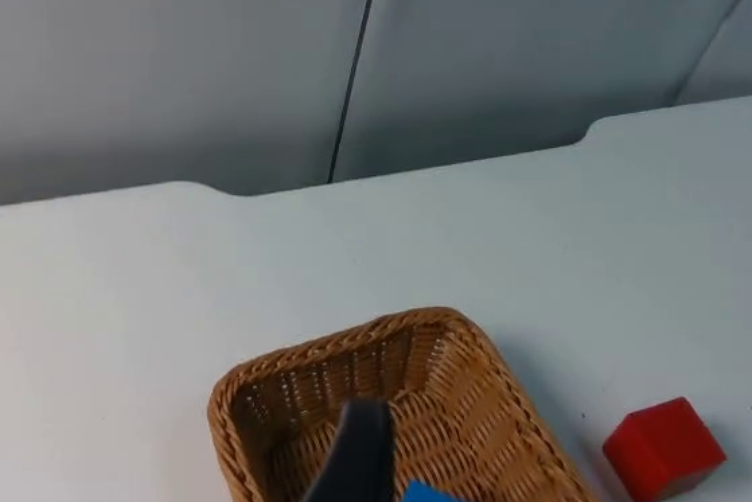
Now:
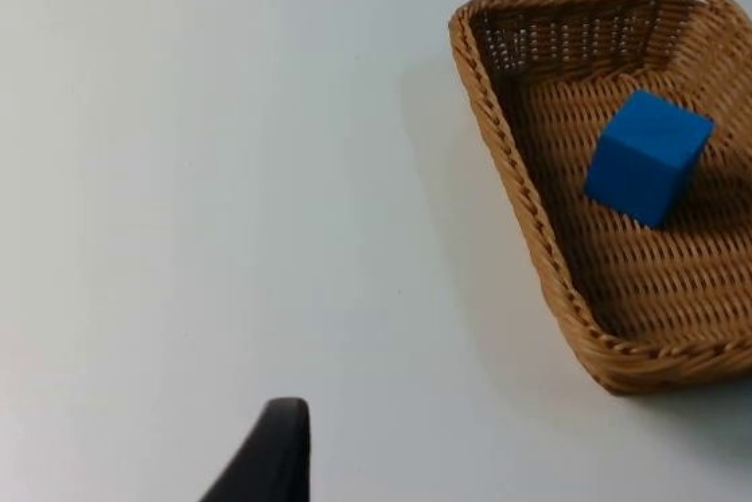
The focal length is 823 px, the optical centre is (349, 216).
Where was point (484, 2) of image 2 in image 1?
[243, 373]
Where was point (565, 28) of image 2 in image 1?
[326, 374]
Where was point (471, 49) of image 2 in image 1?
[236, 452]
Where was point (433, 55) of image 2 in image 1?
[189, 398]
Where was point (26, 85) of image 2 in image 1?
out of view
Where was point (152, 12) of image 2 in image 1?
out of view
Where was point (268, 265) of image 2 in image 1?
out of view
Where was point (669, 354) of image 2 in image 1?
out of view
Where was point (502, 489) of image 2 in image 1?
out of view
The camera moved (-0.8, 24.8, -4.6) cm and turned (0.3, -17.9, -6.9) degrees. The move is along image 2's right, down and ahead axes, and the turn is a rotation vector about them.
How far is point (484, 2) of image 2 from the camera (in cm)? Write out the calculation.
Same point in image 1: (243, 373)
Lens distortion: small
Without the rotation = (243, 373) rotated by (-0.3, 17.9, 6.9) degrees = (483, 380)
Disparity in y = 380 - 2 = 378 px
Pixels from centre = 380 - 216 = 164 px
Depth = (focal length * move down - pixels from centre * move ahead) / disparity = (823 * 24.8 - 164 * (-4.6)) / 378 = (20410.4 - (-754.4)) / 378 = 21164.8 / 378 = 56.0 cm
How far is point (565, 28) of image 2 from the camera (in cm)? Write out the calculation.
Same point in image 1: (326, 374)
Lens distortion: small
Without the rotation = (326, 374) rotated by (-0.3, 17.9, 6.9) degrees = (569, 396)
Disparity in y = 396 - 28 = 368 px
Pixels from centre = 396 - 216 = 180 px
Depth = (focal length * move down - pixels from centre * move ahead) / disparity = (823 * 24.8 - 180 * (-4.6)) / 368 = (20410.4 - (-828)) / 368 = 21238.4 / 368 = 57.7 cm
